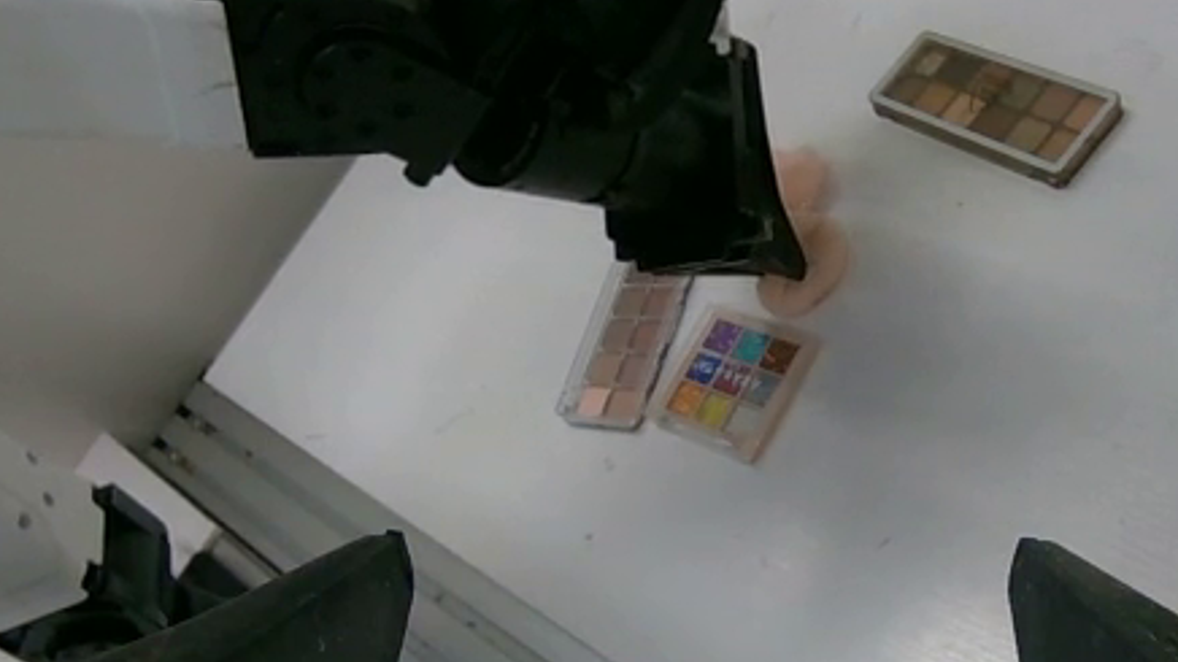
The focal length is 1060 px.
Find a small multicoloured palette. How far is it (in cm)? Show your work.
Pixel: (730, 393)
Edge pixels: (706, 442), (765, 323)
Span in the image = sqrt((765 - 706)^2 + (442 - 323)^2) = 133 px
True span: about 6.9 cm
Distance = focal length * true span / span in the image = 1060 * 6.9 / 133 = 55.0 cm
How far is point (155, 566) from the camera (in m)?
0.530
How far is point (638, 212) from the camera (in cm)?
46.5
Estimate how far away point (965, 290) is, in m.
0.504
